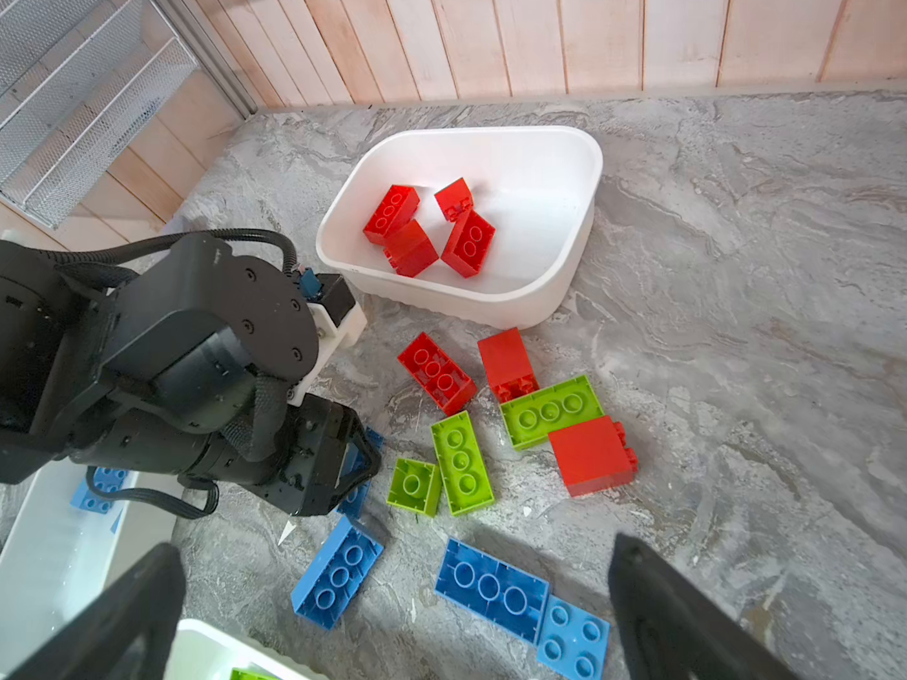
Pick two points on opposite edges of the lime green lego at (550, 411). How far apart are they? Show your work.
Real span ≈ 6.3 cm
Opposite edges: (507, 428), (595, 395)
Span in pixels = √((595 - 507)² + (428 - 395)²) = 94 px
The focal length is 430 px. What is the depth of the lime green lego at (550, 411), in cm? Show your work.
Depth = focal length · real span / span in pixels = 430 · 6.3 / 94 = 28.8 cm
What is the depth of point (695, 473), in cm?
26.0
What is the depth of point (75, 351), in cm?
18.7
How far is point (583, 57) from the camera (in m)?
0.461
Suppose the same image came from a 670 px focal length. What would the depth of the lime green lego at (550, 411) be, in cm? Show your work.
Depth = focal length · real span / span in pixels = 670 · 6.3 / 94 = 44.9 cm
